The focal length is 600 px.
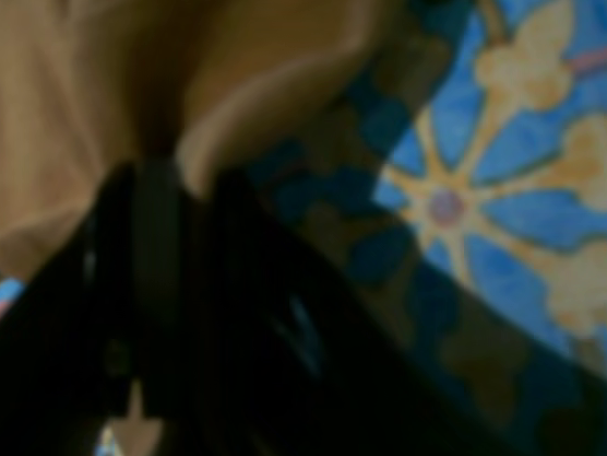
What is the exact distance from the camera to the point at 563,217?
102 millimetres

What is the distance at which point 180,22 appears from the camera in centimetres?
10.2

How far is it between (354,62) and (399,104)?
14 millimetres

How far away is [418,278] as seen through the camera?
11.2cm

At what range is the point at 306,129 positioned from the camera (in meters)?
0.102

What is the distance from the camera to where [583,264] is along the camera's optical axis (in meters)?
0.101

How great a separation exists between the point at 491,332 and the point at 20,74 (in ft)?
0.358

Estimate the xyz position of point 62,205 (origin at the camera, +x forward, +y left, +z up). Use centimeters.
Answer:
(12.0, 5.1, 0.5)

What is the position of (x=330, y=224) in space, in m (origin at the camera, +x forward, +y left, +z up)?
(0.115, -0.004, 0.001)

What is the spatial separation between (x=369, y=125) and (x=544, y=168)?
28mm

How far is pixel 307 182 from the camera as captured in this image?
107 millimetres

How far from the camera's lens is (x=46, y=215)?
12.1cm

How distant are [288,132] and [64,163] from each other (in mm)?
52

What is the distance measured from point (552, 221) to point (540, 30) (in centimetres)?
3.0

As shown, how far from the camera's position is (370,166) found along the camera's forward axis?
0.113m

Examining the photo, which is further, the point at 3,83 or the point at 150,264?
the point at 3,83

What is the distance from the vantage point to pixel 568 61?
10.1 cm

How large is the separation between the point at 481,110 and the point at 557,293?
1.24 inches

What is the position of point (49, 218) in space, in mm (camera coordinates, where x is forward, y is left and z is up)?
(121, 54, 2)
